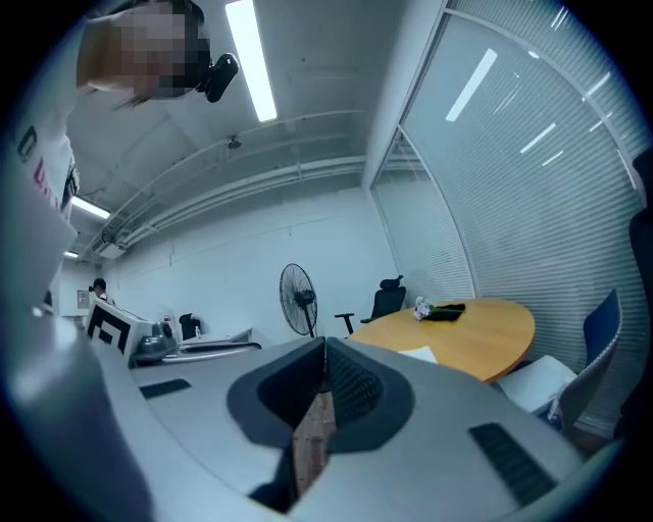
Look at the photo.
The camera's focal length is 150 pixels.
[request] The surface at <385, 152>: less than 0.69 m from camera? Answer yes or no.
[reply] No.
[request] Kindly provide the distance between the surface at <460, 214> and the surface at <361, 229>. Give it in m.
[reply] 1.55 m.
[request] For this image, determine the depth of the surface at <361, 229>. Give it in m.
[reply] 2.36 m.
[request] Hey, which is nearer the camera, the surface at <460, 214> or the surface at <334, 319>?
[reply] The surface at <460, 214>.
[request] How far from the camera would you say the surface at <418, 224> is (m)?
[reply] 1.40 m.
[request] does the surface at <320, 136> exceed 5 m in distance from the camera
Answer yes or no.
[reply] No.
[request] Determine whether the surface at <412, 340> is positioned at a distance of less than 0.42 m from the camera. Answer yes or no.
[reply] No.
